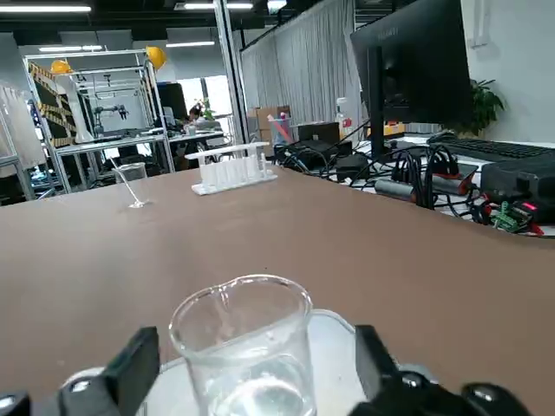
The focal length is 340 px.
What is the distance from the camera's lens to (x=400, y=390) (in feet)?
0.298

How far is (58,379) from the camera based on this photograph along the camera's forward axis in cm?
27.2

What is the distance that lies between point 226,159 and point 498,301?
70.7 centimetres

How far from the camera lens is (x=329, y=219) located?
55.6 centimetres

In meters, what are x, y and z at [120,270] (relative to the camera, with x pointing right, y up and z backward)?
(-0.221, -0.086, -0.466)

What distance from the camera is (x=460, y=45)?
0.769 meters

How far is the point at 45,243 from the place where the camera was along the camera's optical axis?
24.95 inches

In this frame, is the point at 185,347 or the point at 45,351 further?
the point at 45,351

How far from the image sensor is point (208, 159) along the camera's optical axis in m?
0.888

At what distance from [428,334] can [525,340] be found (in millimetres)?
67

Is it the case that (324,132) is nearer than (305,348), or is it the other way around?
(305,348)

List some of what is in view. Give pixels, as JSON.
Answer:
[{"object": "small beaker", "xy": [242, 341]}]

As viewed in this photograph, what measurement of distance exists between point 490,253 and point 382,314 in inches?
6.85

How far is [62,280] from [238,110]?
0.949 metres

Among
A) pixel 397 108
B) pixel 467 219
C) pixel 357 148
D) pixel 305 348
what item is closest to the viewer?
pixel 305 348

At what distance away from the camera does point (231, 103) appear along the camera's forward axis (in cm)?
126.8

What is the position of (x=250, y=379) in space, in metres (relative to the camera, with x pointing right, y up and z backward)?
(-0.015, -0.090, -0.177)

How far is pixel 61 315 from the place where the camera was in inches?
14.57
